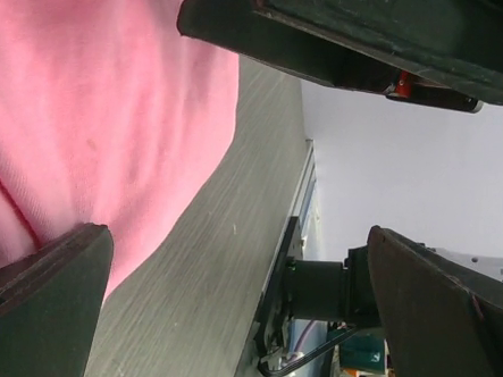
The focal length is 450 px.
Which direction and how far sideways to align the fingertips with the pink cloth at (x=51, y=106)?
left: 5.3 cm

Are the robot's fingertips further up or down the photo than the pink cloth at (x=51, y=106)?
down

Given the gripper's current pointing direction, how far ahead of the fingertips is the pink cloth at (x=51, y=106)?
approx. 1.7 cm

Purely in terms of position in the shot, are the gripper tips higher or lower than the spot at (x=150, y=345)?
higher

